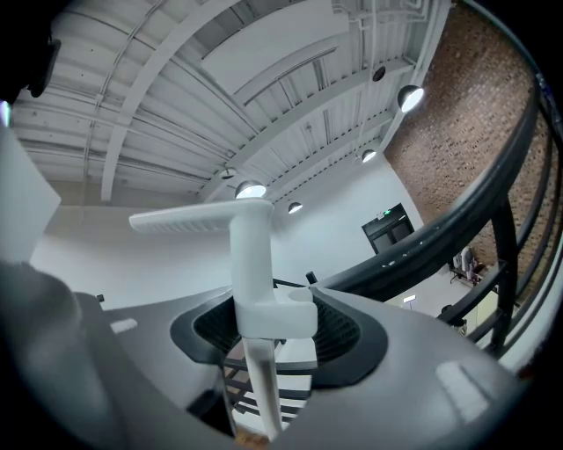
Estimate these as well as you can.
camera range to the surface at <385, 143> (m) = 3.8
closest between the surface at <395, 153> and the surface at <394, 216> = surface at <395, 153>
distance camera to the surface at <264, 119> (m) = 1.9
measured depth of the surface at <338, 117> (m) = 2.5
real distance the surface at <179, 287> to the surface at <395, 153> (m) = 7.2
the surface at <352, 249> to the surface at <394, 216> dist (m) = 2.2
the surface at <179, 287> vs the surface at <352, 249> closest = surface at <179, 287>
